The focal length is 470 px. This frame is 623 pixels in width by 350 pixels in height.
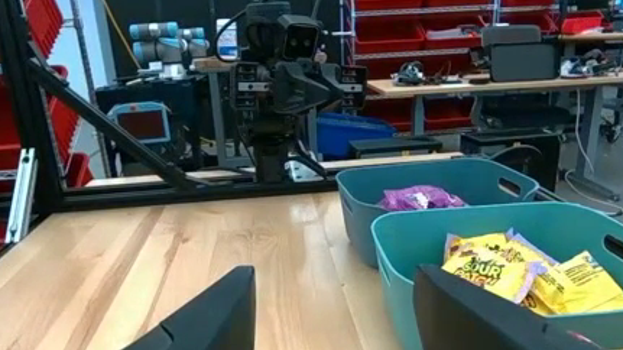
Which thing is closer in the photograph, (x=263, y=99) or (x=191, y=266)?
(x=191, y=266)

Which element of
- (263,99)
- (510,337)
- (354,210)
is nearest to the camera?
(510,337)

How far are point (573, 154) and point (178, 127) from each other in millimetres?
2836

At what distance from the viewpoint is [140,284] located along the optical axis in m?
0.491

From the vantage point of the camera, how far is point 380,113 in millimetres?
3462

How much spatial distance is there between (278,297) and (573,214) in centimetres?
28.7

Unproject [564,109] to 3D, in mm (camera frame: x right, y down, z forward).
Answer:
(1712, -442, 3273)

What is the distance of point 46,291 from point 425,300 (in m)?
0.505

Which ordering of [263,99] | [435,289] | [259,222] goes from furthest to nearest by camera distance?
[259,222]
[263,99]
[435,289]

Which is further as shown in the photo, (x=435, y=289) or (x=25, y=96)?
(x=25, y=96)

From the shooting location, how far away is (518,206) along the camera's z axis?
17.66 inches

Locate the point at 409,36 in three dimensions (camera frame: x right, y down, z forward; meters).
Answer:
(0.730, -1.028, 3.602)

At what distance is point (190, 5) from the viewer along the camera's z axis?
3644mm

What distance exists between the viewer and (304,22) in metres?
0.583

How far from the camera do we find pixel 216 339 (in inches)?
2.71

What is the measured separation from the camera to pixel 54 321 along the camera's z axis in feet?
1.396

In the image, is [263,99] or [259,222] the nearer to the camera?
[263,99]

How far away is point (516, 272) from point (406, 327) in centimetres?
11.0

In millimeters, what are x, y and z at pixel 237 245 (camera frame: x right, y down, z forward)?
(-93, 88, 581)

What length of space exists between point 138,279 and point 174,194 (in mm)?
268

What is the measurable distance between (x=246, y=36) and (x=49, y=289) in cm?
39.4

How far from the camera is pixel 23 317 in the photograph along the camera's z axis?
17.15 inches

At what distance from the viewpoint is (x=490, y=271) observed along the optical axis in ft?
1.267
